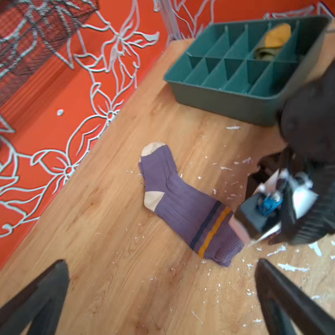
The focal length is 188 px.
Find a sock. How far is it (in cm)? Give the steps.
Position in the image: (180, 199)
Opposite edges: (140, 160), (235, 255)
Span in pixels = sqrt((235 - 140)^2 + (255 - 160)^2) = 134 px
True span ≈ 28.7 cm
Depth = focal length * true span / span in pixels = 188 * 28.7 / 134 = 40.3 cm
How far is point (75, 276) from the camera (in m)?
0.406
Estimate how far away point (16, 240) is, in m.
0.550
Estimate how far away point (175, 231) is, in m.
0.359
